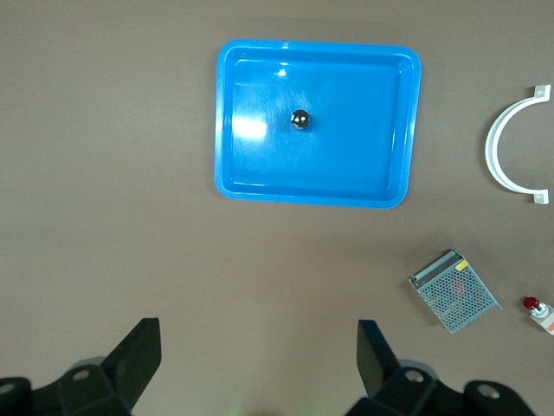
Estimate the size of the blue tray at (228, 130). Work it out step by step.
Real size ≈ 33.5 cm
Edge pixels: (214, 119), (414, 128)
Apparent size = sqrt((414 - 214)^2 + (128 - 119)^2) = 200 px
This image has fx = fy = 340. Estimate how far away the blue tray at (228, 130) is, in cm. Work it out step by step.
Distance = focal length * real size / apparent size = 340 * 33.5 / 200 = 57.0 cm
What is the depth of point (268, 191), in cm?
59.6
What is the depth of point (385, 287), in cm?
63.5
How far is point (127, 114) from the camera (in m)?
0.60
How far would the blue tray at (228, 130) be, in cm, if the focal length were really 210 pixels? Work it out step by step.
Distance = focal length * real size / apparent size = 210 * 33.5 / 200 = 35.2 cm
